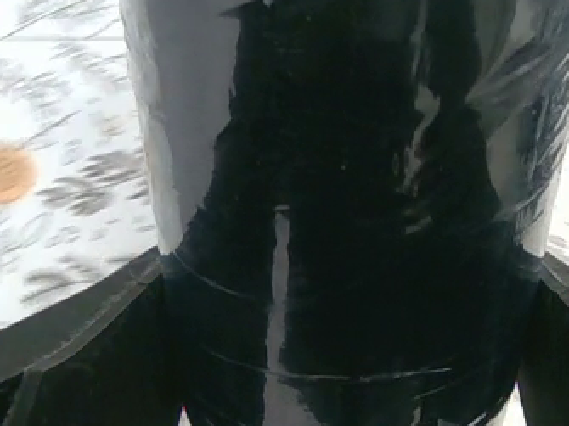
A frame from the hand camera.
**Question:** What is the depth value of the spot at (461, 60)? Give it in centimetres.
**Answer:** Its depth is about 7.1 centimetres.

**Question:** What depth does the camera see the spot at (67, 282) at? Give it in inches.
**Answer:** Roughly 13.3 inches from the viewpoint.

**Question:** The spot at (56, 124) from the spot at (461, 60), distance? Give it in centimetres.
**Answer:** About 29.5 centimetres apart.

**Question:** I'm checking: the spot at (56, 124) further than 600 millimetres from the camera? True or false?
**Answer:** false

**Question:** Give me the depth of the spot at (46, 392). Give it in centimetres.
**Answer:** Maybe 8.0 centimetres.

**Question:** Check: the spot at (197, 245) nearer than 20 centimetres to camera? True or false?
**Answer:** true

